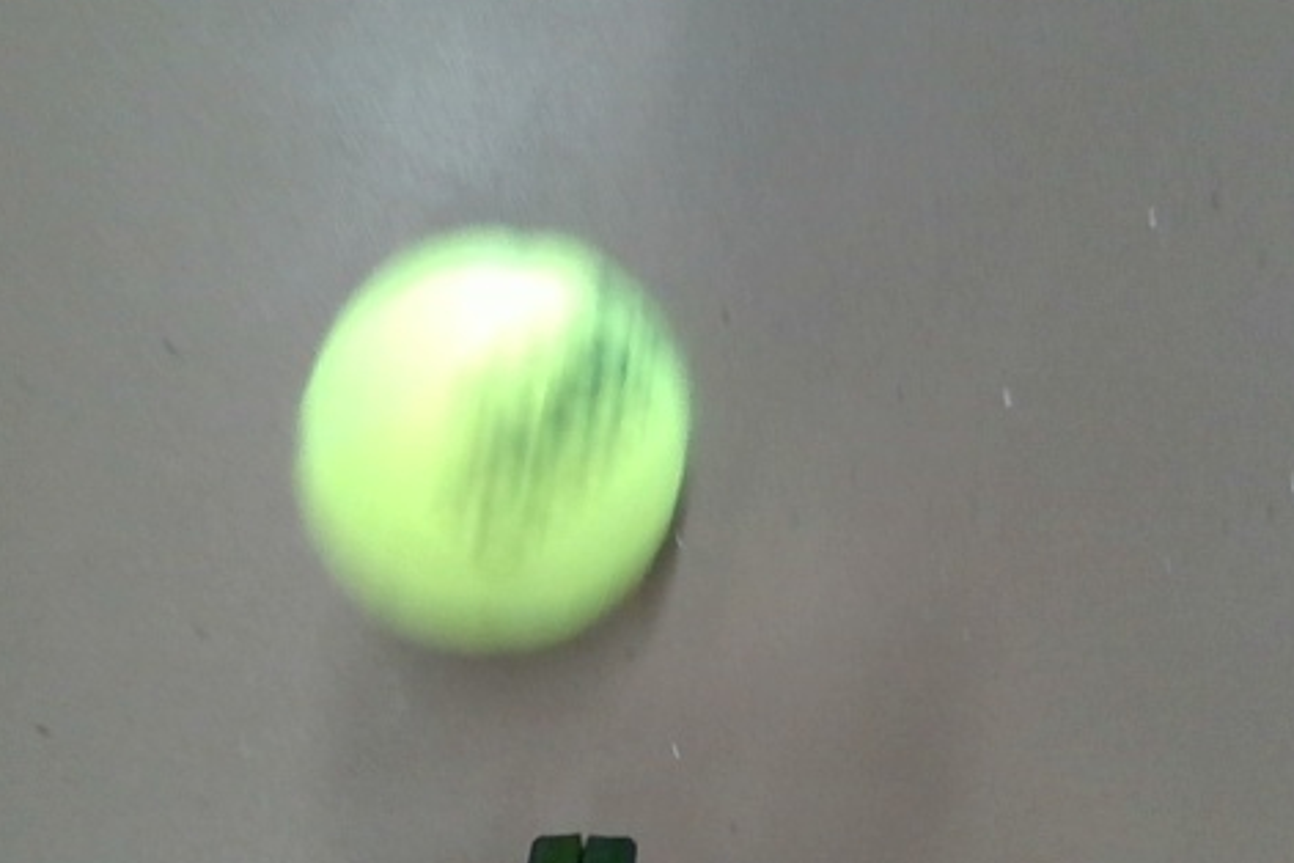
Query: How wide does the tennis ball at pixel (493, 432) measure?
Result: about 80 millimeters
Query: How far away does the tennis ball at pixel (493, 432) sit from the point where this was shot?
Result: about 202 millimeters
